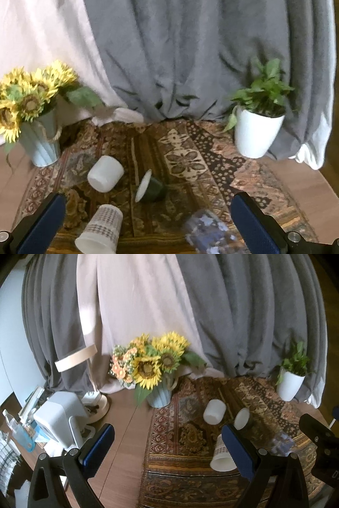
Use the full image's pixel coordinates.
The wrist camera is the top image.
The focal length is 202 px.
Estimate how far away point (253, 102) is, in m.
0.45
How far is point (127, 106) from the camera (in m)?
0.66
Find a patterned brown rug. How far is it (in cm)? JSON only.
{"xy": [196, 160], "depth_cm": 53.3}
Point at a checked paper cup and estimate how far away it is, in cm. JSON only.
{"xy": [101, 233], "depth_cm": 29.3}
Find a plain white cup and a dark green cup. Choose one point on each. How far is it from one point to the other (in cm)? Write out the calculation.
Plain white cup: at (106, 173), depth ≈ 42.6 cm
Dark green cup: at (150, 187), depth ≈ 38.7 cm
Difference in the image plane ≈ 9.9 cm
Depth difference = 42.6 − 38.7 = 3.9 cm
Total distance = √(difference in the image plane² + depth difference²) = √(9.9² + 3.9²) = 10.6 cm
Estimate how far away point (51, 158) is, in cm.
52.4
